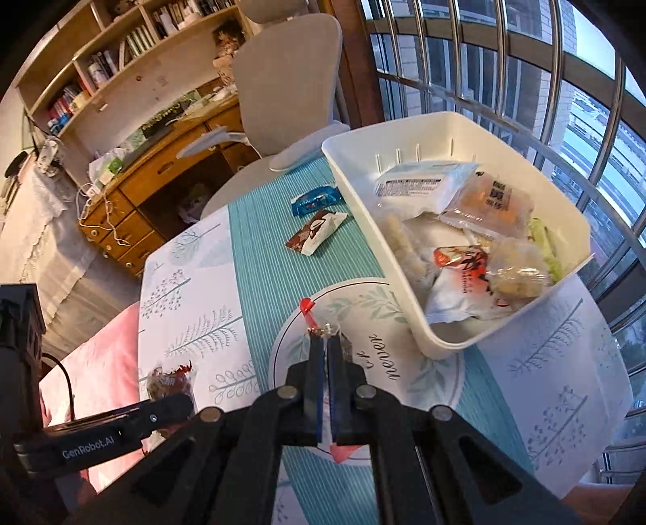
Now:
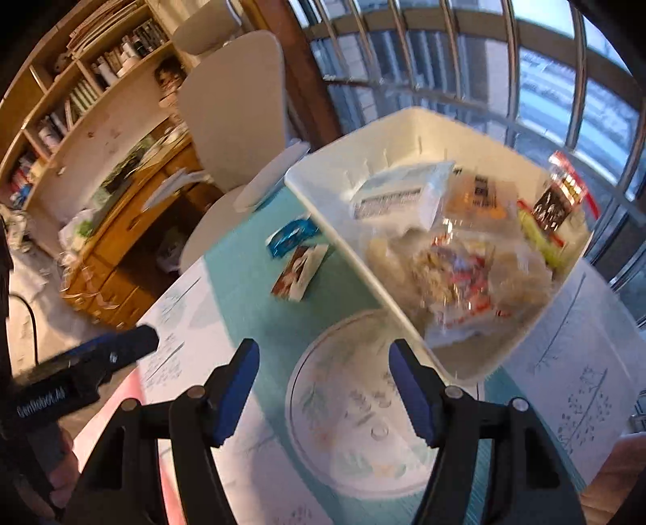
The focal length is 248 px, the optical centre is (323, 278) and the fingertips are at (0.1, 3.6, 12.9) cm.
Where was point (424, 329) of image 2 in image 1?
[425, 302]
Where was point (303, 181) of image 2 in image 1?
[337, 152]
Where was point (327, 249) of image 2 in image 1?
[346, 217]
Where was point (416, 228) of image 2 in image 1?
[429, 212]
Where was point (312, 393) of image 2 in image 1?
[300, 343]
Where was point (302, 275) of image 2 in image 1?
[317, 234]
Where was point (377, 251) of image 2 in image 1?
[392, 225]
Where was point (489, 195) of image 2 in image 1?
[503, 198]
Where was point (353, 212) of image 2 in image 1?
[377, 189]
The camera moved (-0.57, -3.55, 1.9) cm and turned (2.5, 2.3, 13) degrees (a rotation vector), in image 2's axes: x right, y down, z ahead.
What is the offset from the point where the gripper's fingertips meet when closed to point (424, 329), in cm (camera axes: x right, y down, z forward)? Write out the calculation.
Same point in image 1: (425, 302)
Lens distortion: too large to triangulate
Depth by eye ≈ 18.3 cm
Right of the camera ≈ 8.0 cm
Down from the camera ≈ 4.1 cm
From the fingertips = (right, down, depth) − fingertips = (8.0, 4.1, 18.3) − (0.1, 3.6, 12.9) = (7.9, 0.5, 5.4) cm
Would the fingertips close on that exact spot? no
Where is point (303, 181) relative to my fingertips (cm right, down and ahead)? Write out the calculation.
Same point in image 1: (337, 152)
Lens distortion: too large to triangulate
Depth by eye ≈ 32.1 cm
Right of the camera ≈ -2.8 cm
Down from the camera ≈ -13.3 cm
From the fingertips = (right, down, depth) − fingertips = (-2.8, -13.3, 32.1) − (0.1, 3.6, 12.9) = (-2.9, -16.9, 19.2) cm
Would the fingertips close on that exact spot? no
